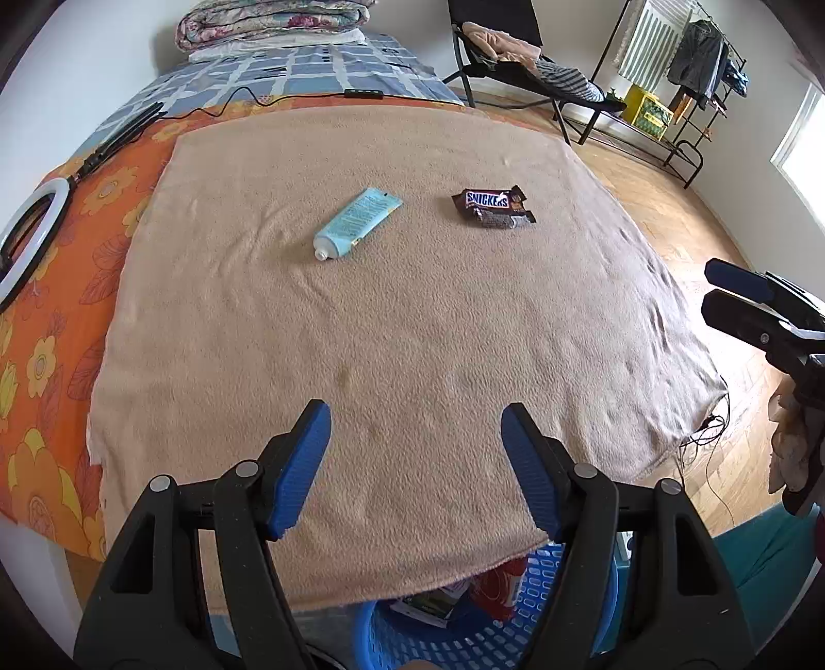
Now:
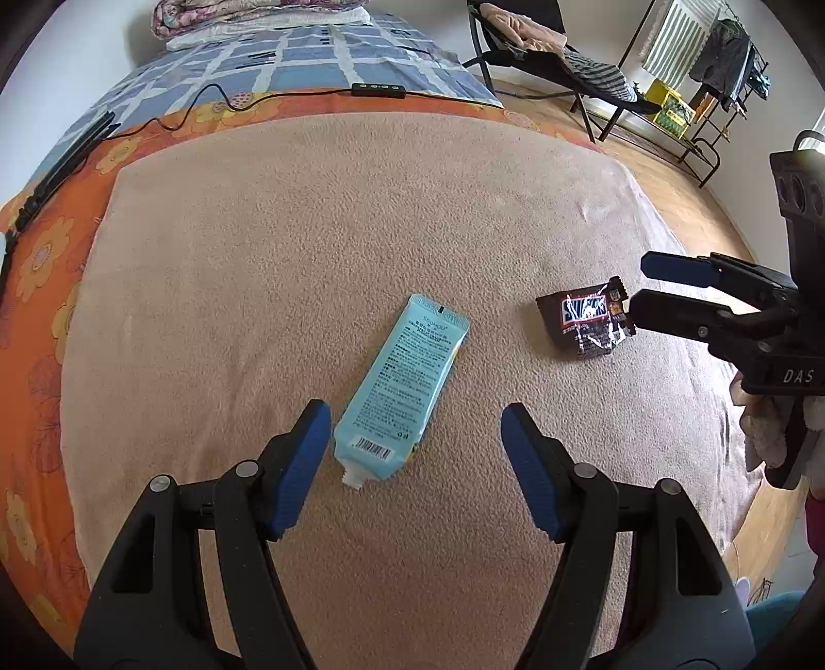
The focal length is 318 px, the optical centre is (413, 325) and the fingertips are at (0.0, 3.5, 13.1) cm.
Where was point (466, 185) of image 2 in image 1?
[414, 144]
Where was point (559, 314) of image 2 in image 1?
[464, 199]
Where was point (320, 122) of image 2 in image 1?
[322, 111]
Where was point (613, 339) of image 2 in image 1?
[513, 220]
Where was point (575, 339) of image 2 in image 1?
[474, 211]
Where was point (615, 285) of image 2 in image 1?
[516, 192]
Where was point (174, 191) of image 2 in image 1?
[225, 145]
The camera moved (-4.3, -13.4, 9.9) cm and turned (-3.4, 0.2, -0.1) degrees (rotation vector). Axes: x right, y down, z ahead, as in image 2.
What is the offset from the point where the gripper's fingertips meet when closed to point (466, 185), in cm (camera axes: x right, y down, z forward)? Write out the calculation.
In image 1: (414, 144)
Lens distortion: too large to triangulate
Depth by eye ≈ 24.2 cm
Right of the camera ≈ 4.4 cm
Down from the camera ≈ -11.5 cm
Offset = (right, down, depth) - fingertips = (4.4, -11.5, 24.2) - (0.0, 3.5, 13.1) = (4.4, -15.0, 11.1) cm
Between the fingers? no
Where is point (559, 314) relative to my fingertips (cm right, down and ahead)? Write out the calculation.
In image 1: (464, 199)
Lens distortion: too large to triangulate
Depth by eye ≈ 18.7 cm
Right of the camera ≈ 9.3 cm
Down from the camera ≈ -0.7 cm
Offset = (right, down, depth) - fingertips = (9.3, -0.7, 18.7) - (0.0, 3.5, 13.1) = (9.3, -4.2, 5.6) cm
Between the fingers? no
